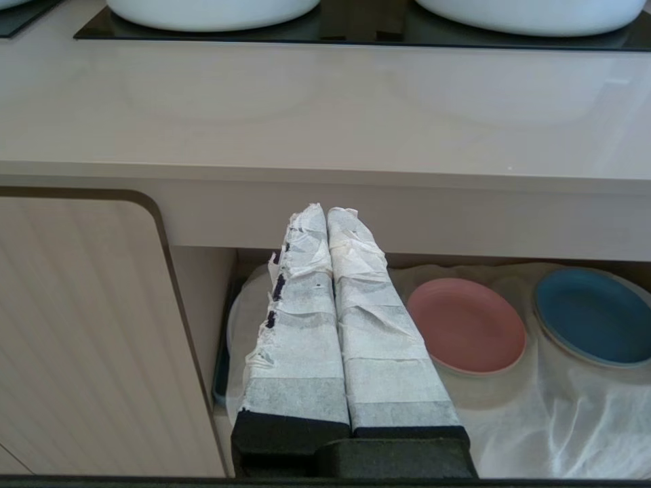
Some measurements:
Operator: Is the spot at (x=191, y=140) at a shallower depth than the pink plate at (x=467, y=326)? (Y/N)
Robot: Y
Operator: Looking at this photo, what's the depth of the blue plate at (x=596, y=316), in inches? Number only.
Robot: 31.4
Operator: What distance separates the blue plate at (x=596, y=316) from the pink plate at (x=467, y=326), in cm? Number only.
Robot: 22.8
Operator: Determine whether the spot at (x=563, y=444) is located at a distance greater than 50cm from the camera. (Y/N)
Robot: Y
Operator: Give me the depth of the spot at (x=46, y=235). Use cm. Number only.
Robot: 39.9
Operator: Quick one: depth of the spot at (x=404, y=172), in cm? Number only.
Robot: 36.4
